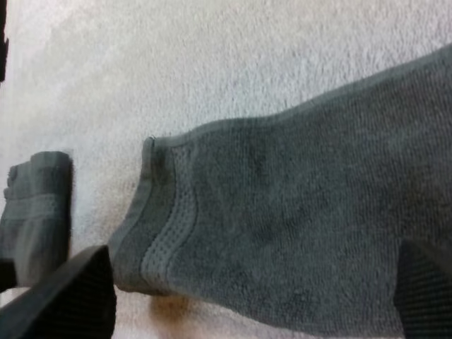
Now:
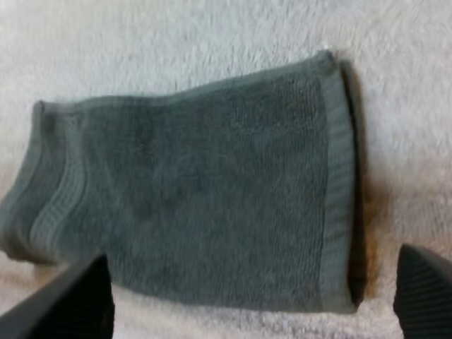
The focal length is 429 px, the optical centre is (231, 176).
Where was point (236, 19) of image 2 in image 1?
[350, 23]
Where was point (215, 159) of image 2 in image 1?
[341, 170]
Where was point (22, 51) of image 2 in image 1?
[128, 96]
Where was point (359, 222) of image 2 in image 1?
out of view
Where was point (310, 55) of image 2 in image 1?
[445, 44]
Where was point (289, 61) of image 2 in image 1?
[419, 54]
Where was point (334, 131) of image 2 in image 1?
out of view
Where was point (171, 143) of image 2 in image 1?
[287, 161]
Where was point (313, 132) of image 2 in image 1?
out of view
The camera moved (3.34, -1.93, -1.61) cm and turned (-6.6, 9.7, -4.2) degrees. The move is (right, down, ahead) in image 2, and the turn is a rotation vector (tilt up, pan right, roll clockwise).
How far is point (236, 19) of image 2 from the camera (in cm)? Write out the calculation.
Same point in image 1: (350, 23)
Lens distortion: small
Without the rotation = (350, 23) rotated by (6.6, -9.7, 4.2) degrees = (291, -22)
Parallax in x = 291 - 236 = 55 px
Pixels from centre = 291 - 231 = 60 px
Depth = (focal length · move right - pixels from centre · move ahead) / parallax = (429 · 3.34 - 60 · (-1.61)) / 55 = (1432.86 - (-96.6)) / 55 = 1529.46 / 55 = 27.8 cm
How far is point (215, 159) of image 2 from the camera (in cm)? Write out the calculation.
Same point in image 1: (341, 170)
Lens distortion: small
Without the rotation = (341, 170) rotated by (6.6, -9.7, 4.2) degrees = (269, 126)
Parallax in x = 269 - 215 = 54 px
Pixels from centre = 269 - 231 = 38 px
Depth = (focal length · move right - pixels from centre · move ahead) / parallax = (429 · 3.34 - 38 · (-1.61)) / 54 = (1432.86 - (-61.18)) / 54 = 1494.04 / 54 = 27.7 cm
